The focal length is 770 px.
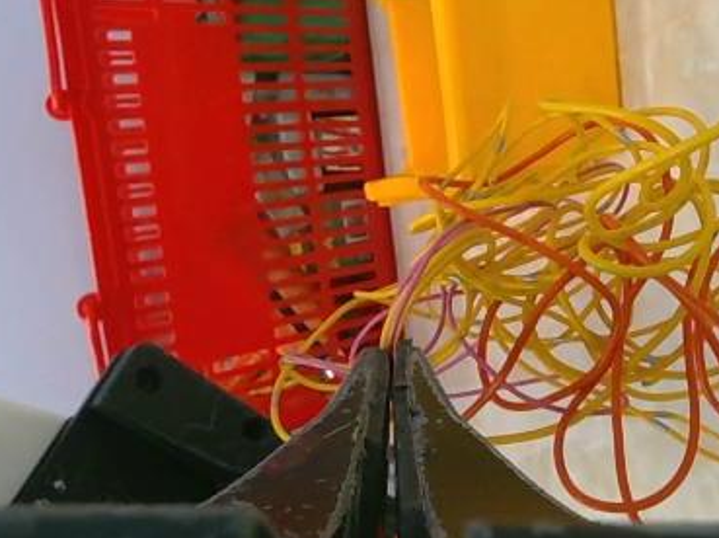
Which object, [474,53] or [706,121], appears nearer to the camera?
[706,121]

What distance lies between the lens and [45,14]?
0.539 metres

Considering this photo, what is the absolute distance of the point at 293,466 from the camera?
88 mm

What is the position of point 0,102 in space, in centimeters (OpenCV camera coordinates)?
(-40.4, -18.9, 88.3)

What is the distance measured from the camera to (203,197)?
58.3 cm

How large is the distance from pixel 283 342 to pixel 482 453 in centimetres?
52.8

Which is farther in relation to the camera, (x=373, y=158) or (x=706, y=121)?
(x=373, y=158)

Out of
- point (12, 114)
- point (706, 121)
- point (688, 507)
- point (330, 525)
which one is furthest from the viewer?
point (12, 114)

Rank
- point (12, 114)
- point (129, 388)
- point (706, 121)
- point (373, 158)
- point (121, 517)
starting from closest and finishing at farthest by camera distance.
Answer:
point (121, 517) < point (129, 388) < point (706, 121) < point (373, 158) < point (12, 114)

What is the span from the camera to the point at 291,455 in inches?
3.60

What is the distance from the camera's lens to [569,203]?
165 mm

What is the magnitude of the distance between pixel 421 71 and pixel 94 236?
0.877 feet

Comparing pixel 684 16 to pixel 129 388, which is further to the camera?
pixel 684 16

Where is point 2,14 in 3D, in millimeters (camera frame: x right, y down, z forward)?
(-407, -292, 892)

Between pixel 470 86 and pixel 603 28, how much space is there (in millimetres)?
67

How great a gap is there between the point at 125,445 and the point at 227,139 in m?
0.402

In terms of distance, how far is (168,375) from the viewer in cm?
21.9

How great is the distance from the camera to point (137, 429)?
0.213 meters

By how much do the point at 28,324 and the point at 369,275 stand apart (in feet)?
1.454

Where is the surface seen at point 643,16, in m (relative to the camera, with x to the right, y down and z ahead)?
(0.109, -0.097, 0.283)

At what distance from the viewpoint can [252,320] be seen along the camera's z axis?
1.976ft

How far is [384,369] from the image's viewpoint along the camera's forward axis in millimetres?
126

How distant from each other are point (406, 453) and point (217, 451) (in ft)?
0.439
